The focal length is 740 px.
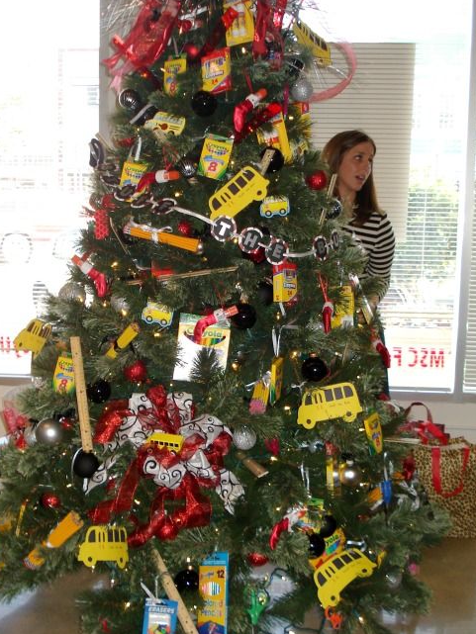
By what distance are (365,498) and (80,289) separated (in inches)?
36.5

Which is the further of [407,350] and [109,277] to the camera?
[407,350]

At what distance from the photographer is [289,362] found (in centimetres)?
184

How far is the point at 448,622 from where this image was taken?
90.3 inches

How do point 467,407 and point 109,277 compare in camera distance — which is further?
point 467,407

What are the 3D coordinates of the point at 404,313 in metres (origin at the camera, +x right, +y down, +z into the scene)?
(0.81, -0.02, 3.60)

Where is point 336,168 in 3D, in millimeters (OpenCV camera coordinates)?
(384, -575, 2887)

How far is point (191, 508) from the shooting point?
175 cm

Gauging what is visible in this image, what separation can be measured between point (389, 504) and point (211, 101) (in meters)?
1.15

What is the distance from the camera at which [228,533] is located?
176cm

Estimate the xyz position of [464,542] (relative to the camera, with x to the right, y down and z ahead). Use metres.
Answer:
(0.90, 0.90, 2.91)

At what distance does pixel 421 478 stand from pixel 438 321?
96cm

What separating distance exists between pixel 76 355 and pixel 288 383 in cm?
53

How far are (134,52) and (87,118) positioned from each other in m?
1.78

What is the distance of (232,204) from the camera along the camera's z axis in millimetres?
1761

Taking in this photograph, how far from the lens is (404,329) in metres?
3.60

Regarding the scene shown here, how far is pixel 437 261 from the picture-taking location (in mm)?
3562

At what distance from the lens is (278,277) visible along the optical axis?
1814 mm

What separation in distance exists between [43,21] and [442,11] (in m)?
1.87

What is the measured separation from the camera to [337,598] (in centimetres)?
175

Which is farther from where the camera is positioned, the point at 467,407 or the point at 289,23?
the point at 467,407
